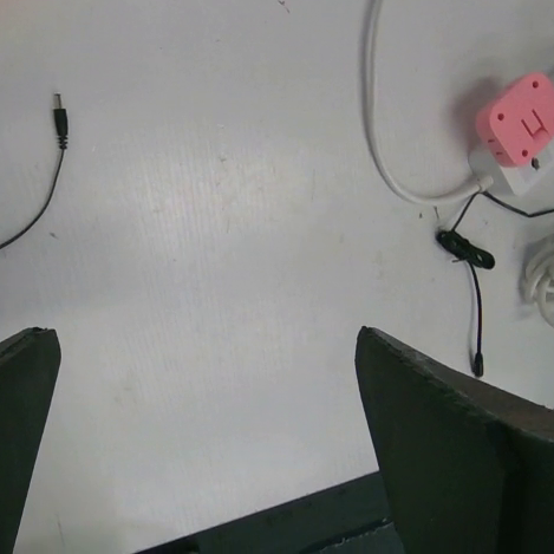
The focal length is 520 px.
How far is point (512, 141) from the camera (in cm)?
40.2
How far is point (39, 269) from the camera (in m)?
0.365
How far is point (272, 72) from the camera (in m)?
0.387
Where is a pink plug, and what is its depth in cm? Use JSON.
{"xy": [517, 123], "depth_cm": 40.1}
